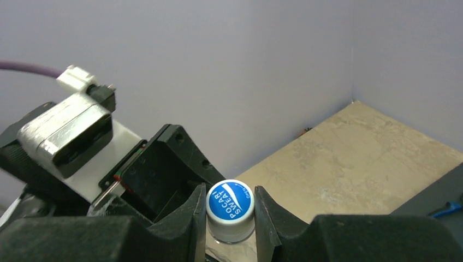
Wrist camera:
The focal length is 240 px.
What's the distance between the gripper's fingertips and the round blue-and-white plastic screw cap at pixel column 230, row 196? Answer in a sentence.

Right now, the round blue-and-white plastic screw cap at pixel column 230, row 196 is 10 mm from the gripper tips.

